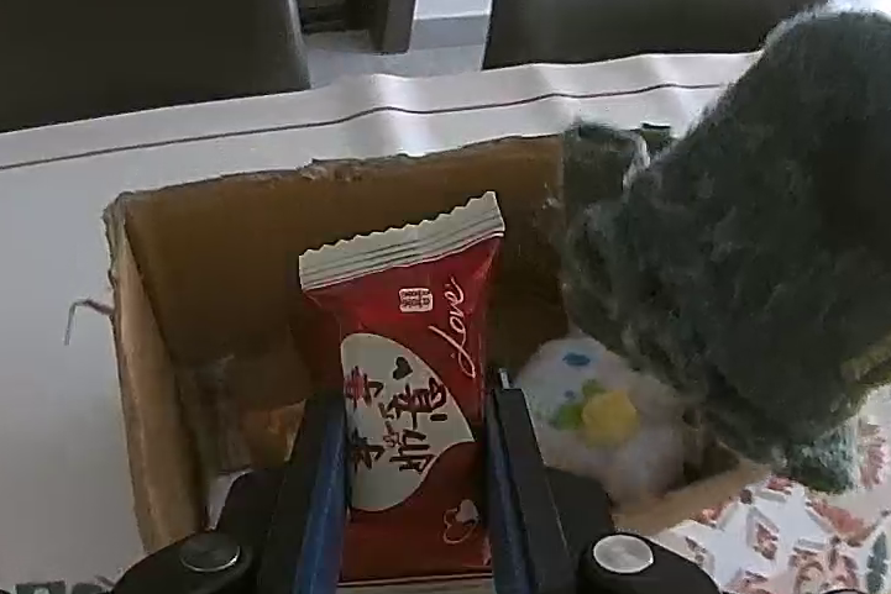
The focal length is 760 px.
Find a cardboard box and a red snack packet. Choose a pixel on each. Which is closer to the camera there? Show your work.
Cardboard box: at (206, 257), depth ~ 29.7 cm
Red snack packet: at (398, 292), depth ~ 11.4 cm
Compare the depths: 11.4 < 29.7
Closer: red snack packet
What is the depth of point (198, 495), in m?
0.318
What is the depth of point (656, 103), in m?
0.550
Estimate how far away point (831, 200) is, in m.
0.117
